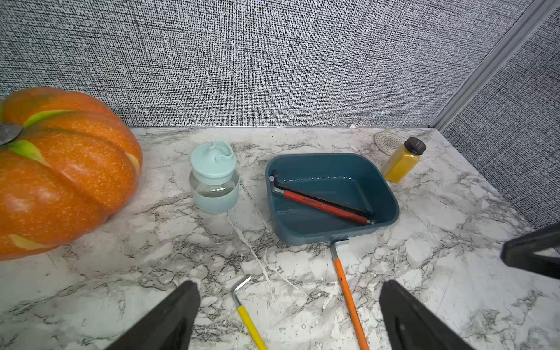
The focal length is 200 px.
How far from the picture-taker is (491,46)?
1.869 ft

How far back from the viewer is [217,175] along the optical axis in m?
0.28

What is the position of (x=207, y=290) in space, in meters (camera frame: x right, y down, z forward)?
(-0.113, 0.150, 0.279)

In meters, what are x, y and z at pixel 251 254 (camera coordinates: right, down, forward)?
(-0.056, 0.117, 0.320)

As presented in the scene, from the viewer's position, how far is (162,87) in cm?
42.3

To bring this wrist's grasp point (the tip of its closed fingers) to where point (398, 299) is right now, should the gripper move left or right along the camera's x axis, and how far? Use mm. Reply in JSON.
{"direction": "right", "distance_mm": 45}

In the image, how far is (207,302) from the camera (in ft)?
0.89

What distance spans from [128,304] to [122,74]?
391 mm

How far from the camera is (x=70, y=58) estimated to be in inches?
13.86

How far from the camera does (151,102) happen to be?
43.6 cm

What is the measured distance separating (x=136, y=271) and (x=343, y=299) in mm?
309

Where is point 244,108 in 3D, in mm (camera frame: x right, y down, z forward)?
(-108, -168, 506)

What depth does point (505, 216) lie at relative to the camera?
0.50 meters

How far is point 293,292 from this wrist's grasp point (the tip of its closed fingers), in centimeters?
23.4

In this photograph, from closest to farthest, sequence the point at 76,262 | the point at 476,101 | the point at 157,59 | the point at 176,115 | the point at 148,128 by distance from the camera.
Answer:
the point at 76,262
the point at 157,59
the point at 148,128
the point at 176,115
the point at 476,101

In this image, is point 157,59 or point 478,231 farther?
point 478,231

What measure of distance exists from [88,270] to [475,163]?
3.212ft

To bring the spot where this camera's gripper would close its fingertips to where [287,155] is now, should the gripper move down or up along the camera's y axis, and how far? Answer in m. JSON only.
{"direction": "up", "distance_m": 0.092}

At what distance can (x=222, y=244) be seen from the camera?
0.32m

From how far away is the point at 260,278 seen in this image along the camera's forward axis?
11.89 inches

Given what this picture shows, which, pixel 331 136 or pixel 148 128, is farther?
pixel 331 136

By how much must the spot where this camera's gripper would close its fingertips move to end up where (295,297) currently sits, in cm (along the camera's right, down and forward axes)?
(1.5, 11.9, 20.1)

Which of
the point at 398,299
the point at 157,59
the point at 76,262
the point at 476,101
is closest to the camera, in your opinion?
the point at 398,299

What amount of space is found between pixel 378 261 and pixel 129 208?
17.32 inches

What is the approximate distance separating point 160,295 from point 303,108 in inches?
19.32

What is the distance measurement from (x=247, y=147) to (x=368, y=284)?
353 mm

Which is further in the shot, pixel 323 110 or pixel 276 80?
pixel 323 110
